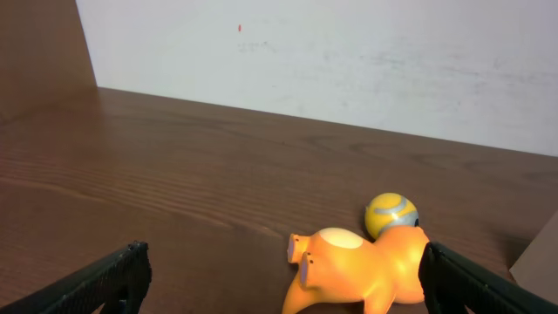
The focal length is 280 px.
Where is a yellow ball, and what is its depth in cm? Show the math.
Location: (390, 209)
Opposite edges: (365, 221), (414, 205)
Apparent size = √((414 − 365)² + (221 − 205)²) = 52 px
True size ≈ 5.5 cm
Depth = focal length × true size / apparent size = 280 × 5.5 / 52 = 29.6 cm
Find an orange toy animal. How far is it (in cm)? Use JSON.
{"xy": [353, 270], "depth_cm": 22.0}
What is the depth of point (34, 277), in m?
0.255
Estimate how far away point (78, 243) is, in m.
0.290
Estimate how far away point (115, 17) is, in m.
0.564
